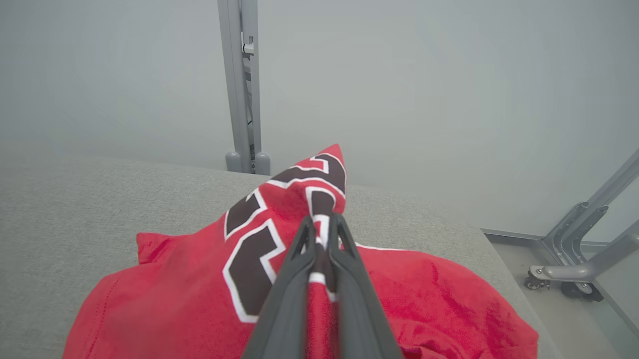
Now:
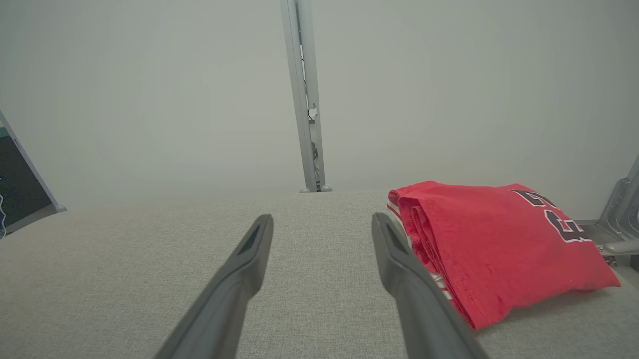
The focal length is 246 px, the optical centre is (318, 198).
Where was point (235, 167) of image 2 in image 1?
[137, 107]
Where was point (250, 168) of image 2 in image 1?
[159, 112]
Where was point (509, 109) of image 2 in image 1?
[495, 102]
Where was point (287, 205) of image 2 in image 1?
[159, 194]
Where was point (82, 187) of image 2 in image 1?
out of view
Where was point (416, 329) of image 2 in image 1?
on the gripper
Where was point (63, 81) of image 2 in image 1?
out of view
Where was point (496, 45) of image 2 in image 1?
[505, 12]
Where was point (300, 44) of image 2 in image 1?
out of view
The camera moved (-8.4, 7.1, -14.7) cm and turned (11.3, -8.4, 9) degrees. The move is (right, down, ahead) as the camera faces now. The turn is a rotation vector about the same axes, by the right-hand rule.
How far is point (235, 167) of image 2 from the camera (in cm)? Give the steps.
Same point in image 1: (137, 107)
Lens distortion: small
Corrected for the turn = (137, 107) rotated by (-11.3, 8.4, -9) degrees = (186, 187)
Shift in x = 186 - 235 = -49 px
Pixels from centre = 186 - 318 = -132 px
Depth = (focal length * move right - pixels from centre * move ahead) / shift = (246 * (-8.4) - (-132) * (-14.7)) / (-49) = (-2066.4 - 1940.4) / (-49) = -4006.8 / (-49) = 81.8 cm
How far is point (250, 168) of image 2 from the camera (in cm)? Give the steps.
Same point in image 1: (159, 112)
Lens distortion: small
Corrected for the turn = (159, 112) rotated by (-11.3, 8.4, -9) degrees = (204, 188)
Shift in x = 204 - 250 = -46 px
Pixels from centre = 204 - 318 = -114 px
Depth = (focal length * move right - pixels from centre * move ahead) / shift = (246 * (-8.4) - (-114) * (-14.7)) / (-46) = (-2066.4 - 1675.8) / (-46) = -3742.2 / (-46) = 81.4 cm
